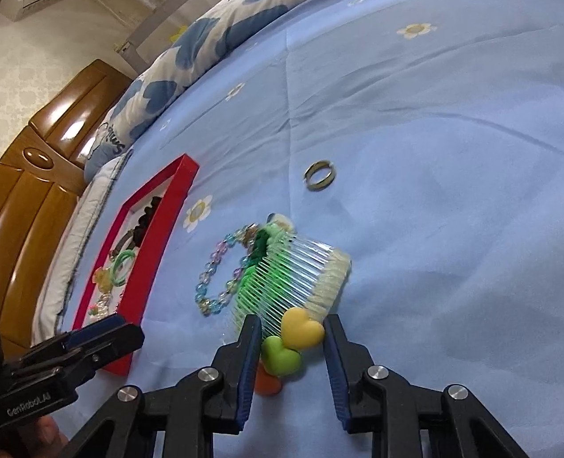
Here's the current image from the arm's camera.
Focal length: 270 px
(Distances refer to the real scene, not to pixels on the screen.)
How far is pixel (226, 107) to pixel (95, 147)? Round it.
It comes to 87 centimetres.
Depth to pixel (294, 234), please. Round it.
16 centimetres, roughly.
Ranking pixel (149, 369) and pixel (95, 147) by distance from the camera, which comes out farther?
Pixel (95, 147) is further.
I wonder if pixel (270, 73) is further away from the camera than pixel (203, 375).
yes
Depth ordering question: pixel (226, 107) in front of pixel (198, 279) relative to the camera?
no
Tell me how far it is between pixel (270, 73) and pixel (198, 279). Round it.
The distance is about 35 centimetres.
